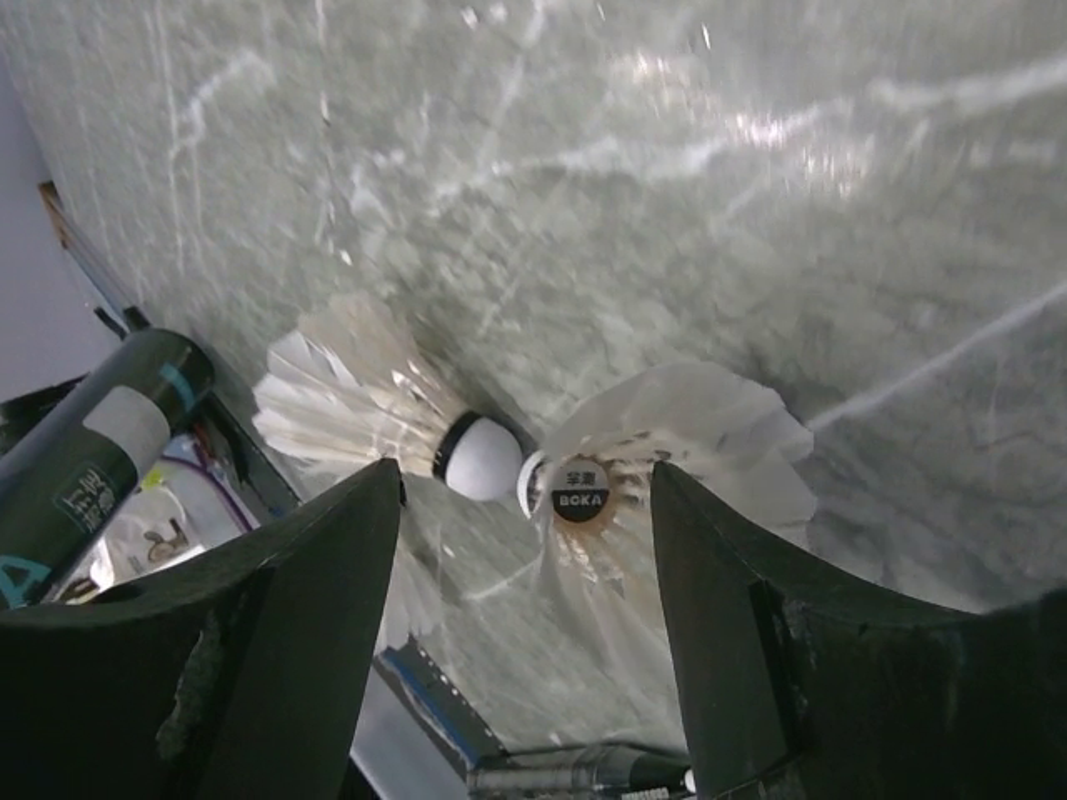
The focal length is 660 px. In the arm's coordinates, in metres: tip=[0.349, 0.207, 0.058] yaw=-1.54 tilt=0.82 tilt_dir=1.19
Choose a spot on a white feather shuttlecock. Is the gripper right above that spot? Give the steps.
White feather shuttlecock: pixel (694, 415)
Going straight down, the gripper lands at: (581, 440)
Offset right in the image ~ 0.022 m
Offset up in the image ~ 0.012 m
Image right, in the arm's axes = (cos(yaw), sin(yaw)) = (cos(-1.54), sin(-1.54)) = (0.031, -1.000)
Image up, in the arm's axes = (-sin(yaw), cos(yaw)) = (1.000, 0.031)
Move = offset right * image right + offset up * image up = 0.022 * (0.031, -1.000) + 0.012 * (1.000, 0.031) = (0.013, -0.022) m
New position = tip + move = (0.349, 0.207) + (0.013, -0.022) = (0.362, 0.185) m
Length of the move = sqrt(0.013**2 + (-0.022)**2) = 0.026 m
Lined up (within 0.02 m)? 0.026 >= 0.02, so no
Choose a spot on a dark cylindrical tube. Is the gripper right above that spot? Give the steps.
Dark cylindrical tube: pixel (69, 475)
Going straight down, the gripper lands at: (581, 440)
Offset right in the image ~ -0.286 m
Offset up in the image ~ -0.128 m
Image right, in the arm's axes = (cos(yaw), sin(yaw)) = (cos(-1.54), sin(-1.54)) = (0.031, -1.000)
Image up, in the arm's axes = (-sin(yaw), cos(yaw)) = (1.000, 0.031)
Move = offset right * image right + offset up * image up = -0.286 * (0.031, -1.000) + (-0.128) * (1.000, 0.031) = (-0.137, 0.282) m
New position = tip + move = (0.349, 0.207) + (-0.137, 0.282) = (0.212, 0.489) m
Length of the move = sqrt((-0.137)**2 + 0.282**2) = 0.314 m
Lined up (within 0.02 m)? 0.314 >= 0.02, so no
